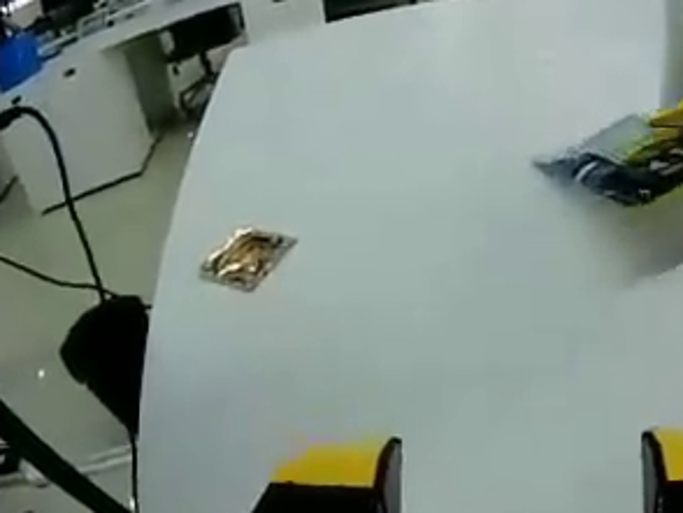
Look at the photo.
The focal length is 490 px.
- viewer distance to the small gold packet at pixel 242,256 (inches): 15.4
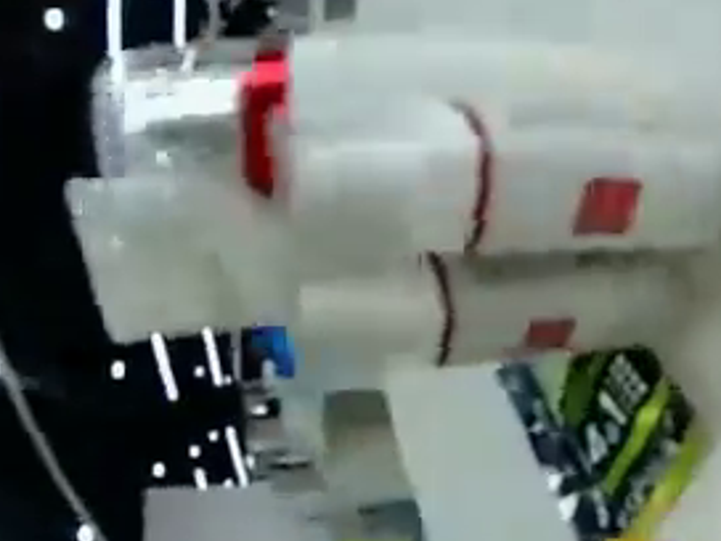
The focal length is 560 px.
- viewer distance to the long white bottle at pixel 502,308 (inches): 5.3
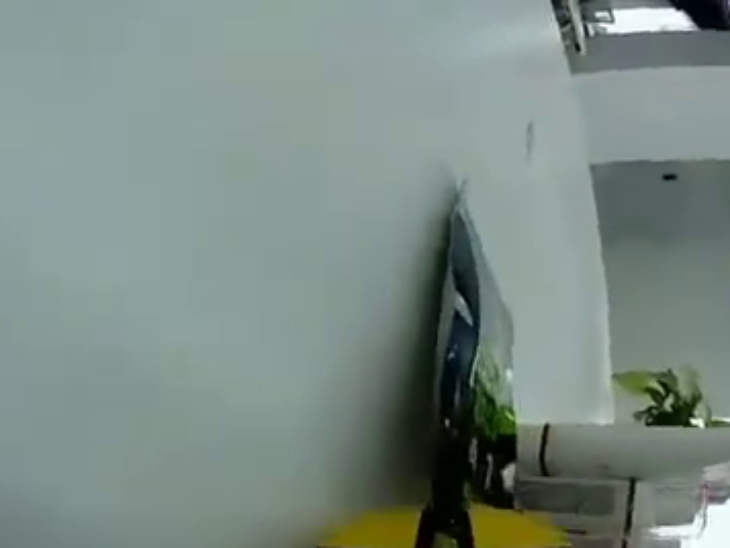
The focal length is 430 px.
- viewer distance to the point at 330,334 (inches): 4.8
